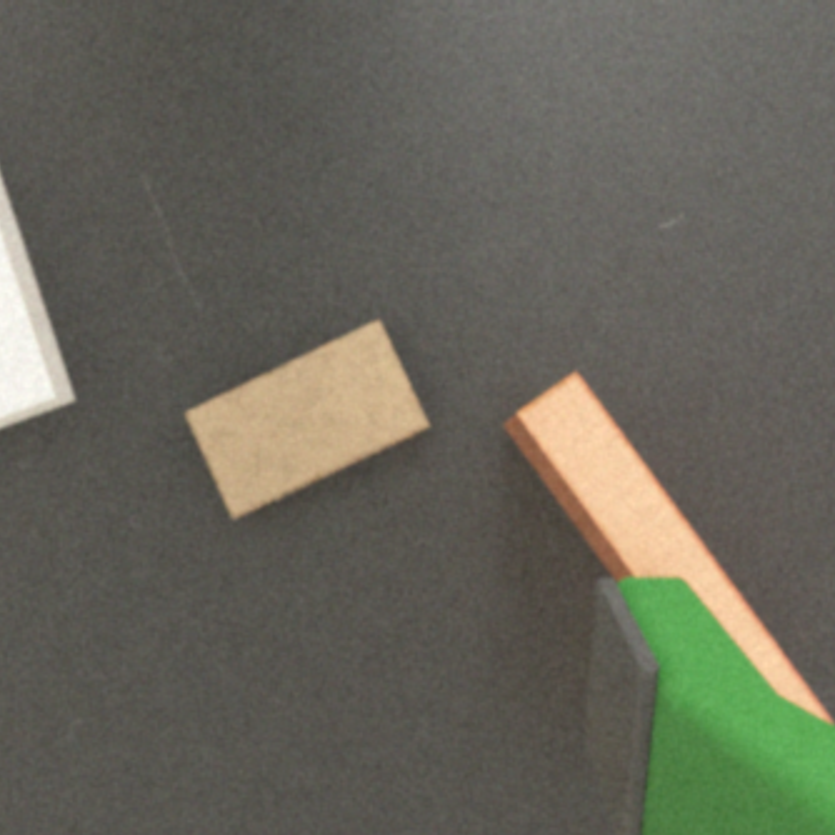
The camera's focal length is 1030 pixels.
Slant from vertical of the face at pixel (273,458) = 90 degrees
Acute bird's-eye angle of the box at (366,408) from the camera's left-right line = 25 degrees
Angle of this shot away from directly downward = 3 degrees
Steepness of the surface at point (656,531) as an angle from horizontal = 0 degrees
